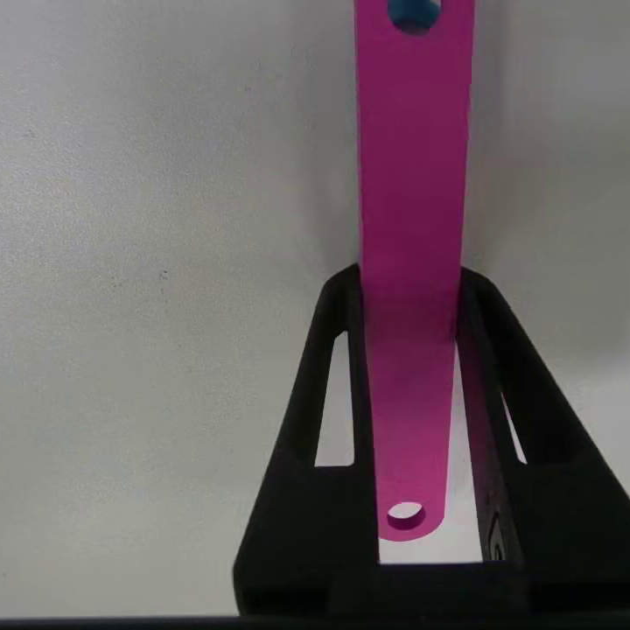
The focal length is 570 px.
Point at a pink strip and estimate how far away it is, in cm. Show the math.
Location: (414, 220)
Edge pixels: (360, 270), (460, 270)
Span in pixels = 460 - 360 = 100 px
Actual span ≈ 1.9 cm
Distance = focal length × actual span / span in pixels = 570 × 1.9 / 100 = 10.8 cm
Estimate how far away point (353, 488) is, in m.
0.08
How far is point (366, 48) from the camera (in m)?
0.09
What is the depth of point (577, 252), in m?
0.12
